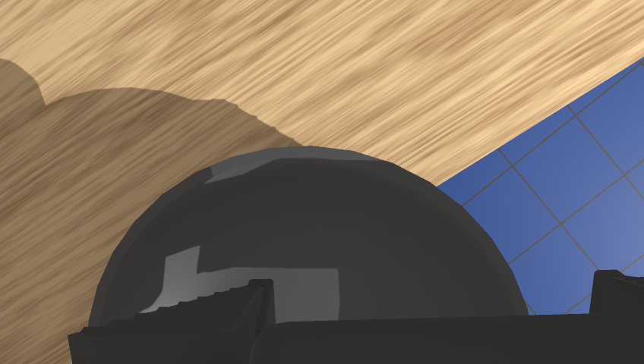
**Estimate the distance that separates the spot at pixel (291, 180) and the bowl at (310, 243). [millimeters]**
26

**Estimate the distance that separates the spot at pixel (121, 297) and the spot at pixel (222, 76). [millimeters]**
76

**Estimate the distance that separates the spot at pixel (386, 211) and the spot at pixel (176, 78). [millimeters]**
82

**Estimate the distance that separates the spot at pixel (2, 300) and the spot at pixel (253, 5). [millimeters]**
137

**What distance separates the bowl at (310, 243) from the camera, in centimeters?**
15.9

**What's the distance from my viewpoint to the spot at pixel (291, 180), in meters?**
0.143

